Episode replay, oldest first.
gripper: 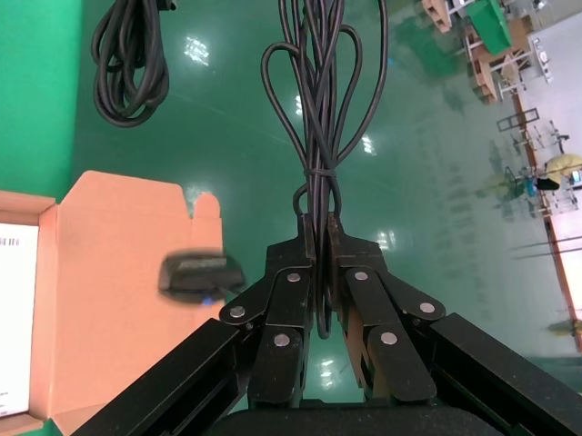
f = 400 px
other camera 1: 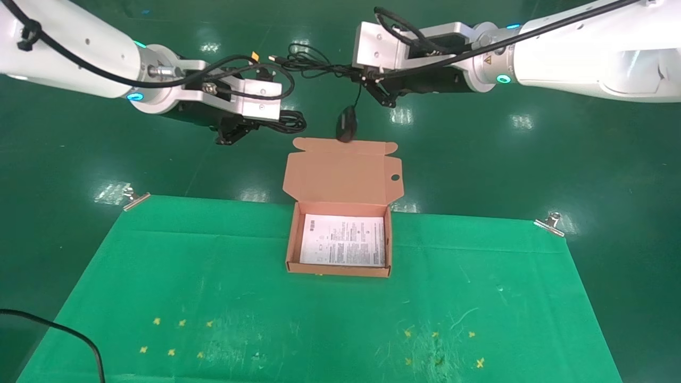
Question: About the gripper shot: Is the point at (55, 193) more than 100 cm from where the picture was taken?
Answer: no

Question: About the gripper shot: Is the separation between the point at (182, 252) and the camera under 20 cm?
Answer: no

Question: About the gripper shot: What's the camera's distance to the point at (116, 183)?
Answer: The range from the camera to the point at (116, 183) is 53.5 cm.

